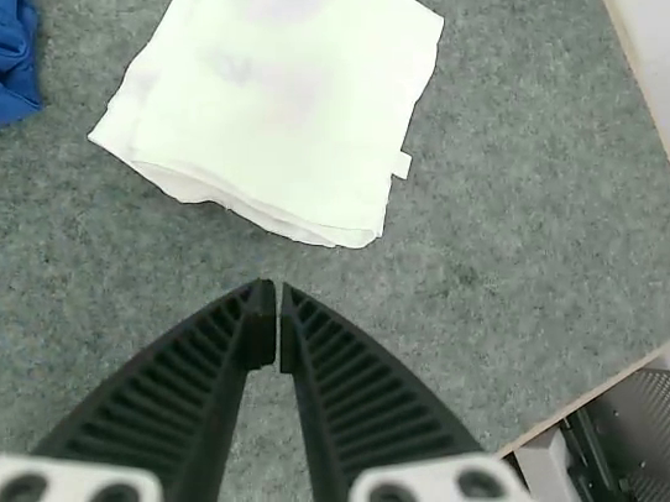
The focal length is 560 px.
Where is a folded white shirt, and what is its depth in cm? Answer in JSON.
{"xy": [277, 82], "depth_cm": 30.1}
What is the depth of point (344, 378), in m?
0.10
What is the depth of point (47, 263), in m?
0.27
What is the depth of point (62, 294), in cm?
27.2
